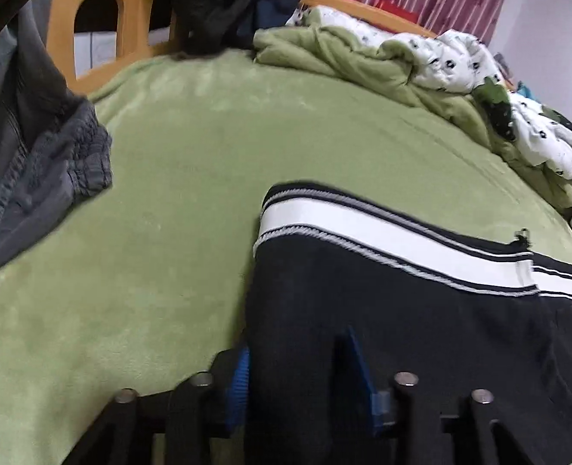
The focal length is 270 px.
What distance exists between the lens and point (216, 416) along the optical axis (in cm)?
6.2

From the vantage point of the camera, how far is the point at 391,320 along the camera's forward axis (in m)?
0.14

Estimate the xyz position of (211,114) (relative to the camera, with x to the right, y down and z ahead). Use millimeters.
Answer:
(-107, -169, 341)

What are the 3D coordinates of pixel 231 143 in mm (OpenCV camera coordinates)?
(-64, -105, 293)

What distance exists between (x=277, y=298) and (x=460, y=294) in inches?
5.81

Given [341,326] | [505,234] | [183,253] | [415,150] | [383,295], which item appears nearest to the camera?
[341,326]

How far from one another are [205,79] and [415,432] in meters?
0.57

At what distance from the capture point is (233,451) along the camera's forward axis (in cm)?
10.1

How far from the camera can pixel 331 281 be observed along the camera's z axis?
14.9 centimetres

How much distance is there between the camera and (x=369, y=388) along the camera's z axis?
2.69 inches

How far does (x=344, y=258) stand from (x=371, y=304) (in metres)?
0.03

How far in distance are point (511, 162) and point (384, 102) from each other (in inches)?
18.08

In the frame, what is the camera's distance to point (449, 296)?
0.17 m

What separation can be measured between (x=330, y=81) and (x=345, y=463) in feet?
2.26

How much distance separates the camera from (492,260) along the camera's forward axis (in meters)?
0.20

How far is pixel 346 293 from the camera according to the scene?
147mm

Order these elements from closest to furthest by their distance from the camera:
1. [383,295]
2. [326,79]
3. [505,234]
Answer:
[383,295], [505,234], [326,79]

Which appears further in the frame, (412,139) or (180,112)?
(412,139)

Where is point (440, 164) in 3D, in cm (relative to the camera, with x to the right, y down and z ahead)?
(25.9, -12.4, 38.8)

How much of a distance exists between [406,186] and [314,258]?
0.21m

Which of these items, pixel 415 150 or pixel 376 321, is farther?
pixel 415 150

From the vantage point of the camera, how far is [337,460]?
0.08 metres

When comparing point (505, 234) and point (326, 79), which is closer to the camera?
point (505, 234)
